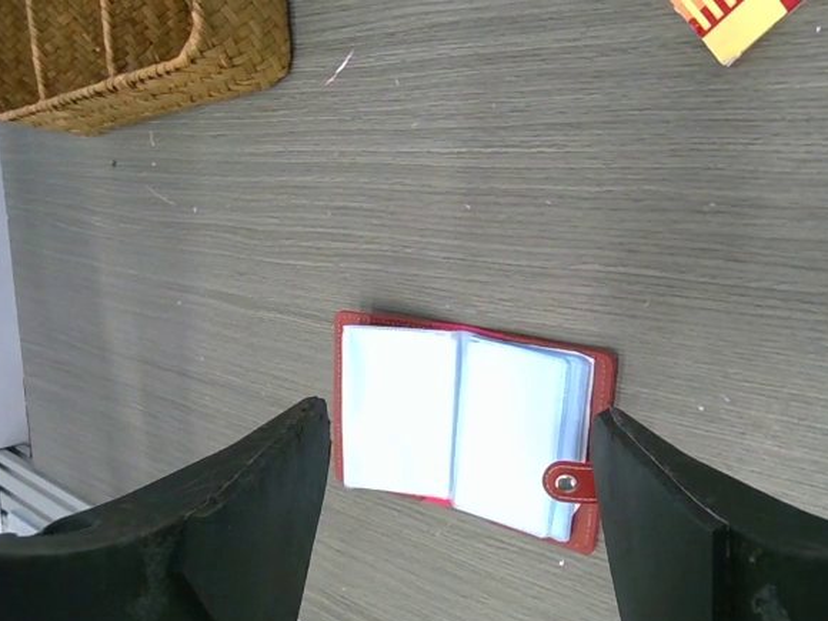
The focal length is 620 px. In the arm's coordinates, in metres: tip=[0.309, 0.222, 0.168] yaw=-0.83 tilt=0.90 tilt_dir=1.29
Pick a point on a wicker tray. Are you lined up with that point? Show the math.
Wicker tray: pixel (96, 64)
Spot straight below the gripper: (652, 341)
Gap right in the image ≈ -0.385 m
Gap up in the image ≈ 0.165 m
Image right, in the arm's axes = (cos(yaw), sin(yaw)) = (cos(-0.83), sin(-0.83)) = (0.675, -0.738)
Image up, in the arm's axes = (-sin(yaw), cos(yaw)) = (0.738, 0.675)
Move = gap right · image right + gap up · image up = -0.385 · (0.675, -0.738) + 0.165 · (0.738, 0.675) = (-0.138, 0.396) m
Target = tip + move = (0.309, 0.222) + (-0.138, 0.396) = (0.171, 0.618) m
Distance to move = √((-0.138)² + 0.396²) = 0.419 m
Lined up (within 0.02 m)? 0.419 ≥ 0.02, so no
